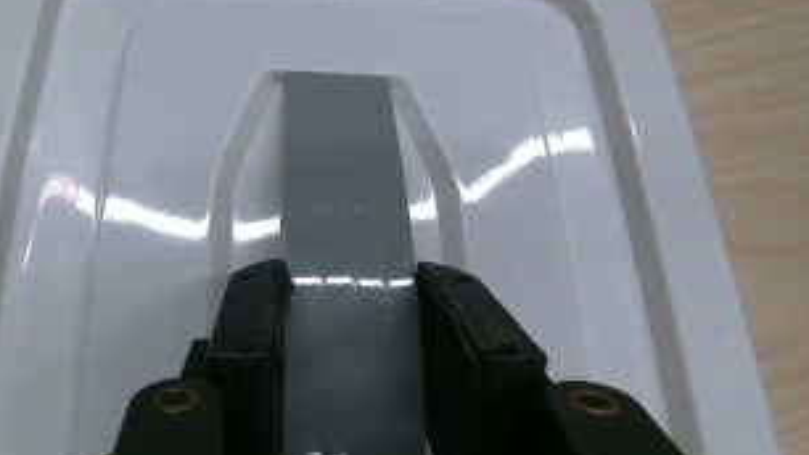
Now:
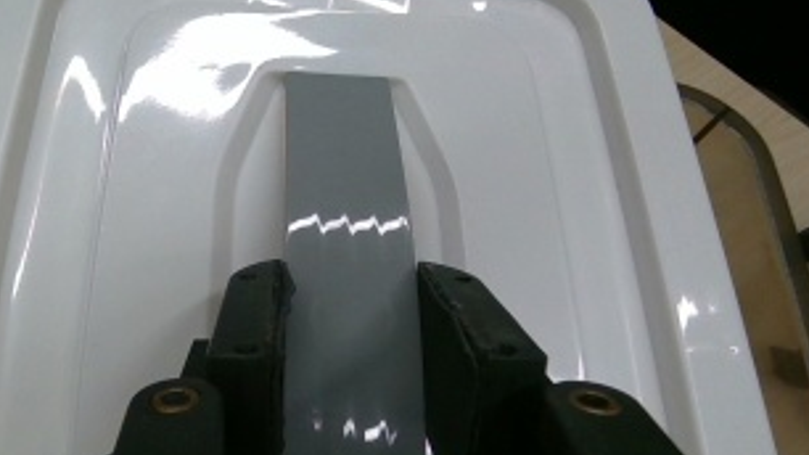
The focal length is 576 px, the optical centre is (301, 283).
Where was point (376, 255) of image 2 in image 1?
moved
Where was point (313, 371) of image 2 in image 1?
moved
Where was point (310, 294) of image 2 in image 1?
moved
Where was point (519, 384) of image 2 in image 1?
on the gripper
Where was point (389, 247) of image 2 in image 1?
moved
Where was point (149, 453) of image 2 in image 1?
on the gripper
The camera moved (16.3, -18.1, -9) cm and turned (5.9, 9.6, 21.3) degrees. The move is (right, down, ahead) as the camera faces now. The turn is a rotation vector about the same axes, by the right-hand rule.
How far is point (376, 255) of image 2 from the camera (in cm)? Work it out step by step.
Same point in image 1: it moved, so can't triangulate
Depth ≈ 10.9 cm
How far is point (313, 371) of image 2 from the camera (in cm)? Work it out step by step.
Same point in image 1: it moved, so can't triangulate
Depth ≈ 9.6 cm
